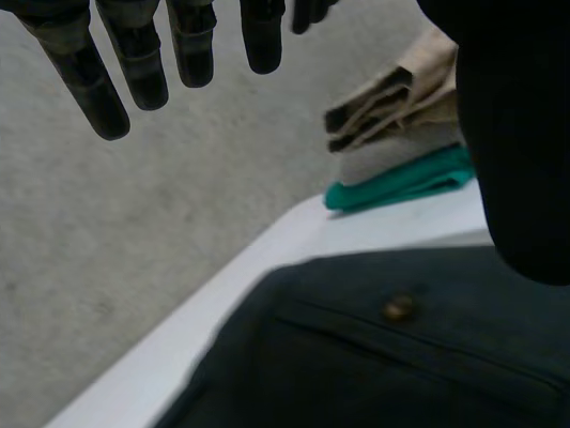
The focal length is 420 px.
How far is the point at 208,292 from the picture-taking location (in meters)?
0.642

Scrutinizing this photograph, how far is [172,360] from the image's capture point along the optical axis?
460mm

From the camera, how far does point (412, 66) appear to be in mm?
419

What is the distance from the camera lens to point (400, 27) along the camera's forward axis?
1405 millimetres

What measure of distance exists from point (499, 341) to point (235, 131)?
0.704 m

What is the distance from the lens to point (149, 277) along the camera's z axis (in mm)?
644

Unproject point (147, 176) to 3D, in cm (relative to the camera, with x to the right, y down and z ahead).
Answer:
(-22.5, -6.1, 68.1)

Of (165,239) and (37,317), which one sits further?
(165,239)

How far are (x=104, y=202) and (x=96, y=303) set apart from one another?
15.0 cm

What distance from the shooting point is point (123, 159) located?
0.662 meters

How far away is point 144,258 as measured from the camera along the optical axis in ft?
2.119

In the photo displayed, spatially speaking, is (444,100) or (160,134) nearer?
(444,100)

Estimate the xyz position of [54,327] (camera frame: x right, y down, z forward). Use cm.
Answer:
(-30.6, 15.1, 54.0)

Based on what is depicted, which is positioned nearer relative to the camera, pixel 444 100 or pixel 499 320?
pixel 499 320

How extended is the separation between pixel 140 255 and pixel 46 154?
7.67 inches

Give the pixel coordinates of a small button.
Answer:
(397,308)

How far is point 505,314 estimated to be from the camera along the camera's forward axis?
0.209 m

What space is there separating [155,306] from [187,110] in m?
0.354
